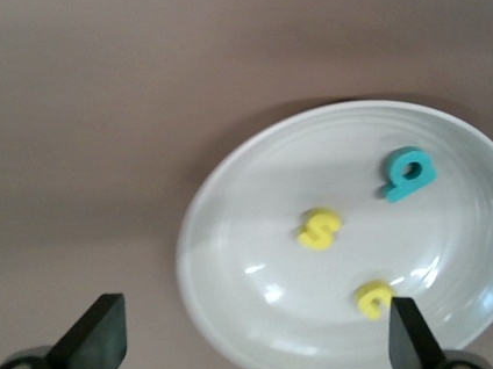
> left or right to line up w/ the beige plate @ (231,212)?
left
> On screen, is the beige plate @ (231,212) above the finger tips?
yes
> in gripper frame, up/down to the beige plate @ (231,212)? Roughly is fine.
up 1 cm
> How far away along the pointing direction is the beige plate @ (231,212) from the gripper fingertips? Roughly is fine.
9 cm
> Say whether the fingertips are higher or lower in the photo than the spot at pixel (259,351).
higher
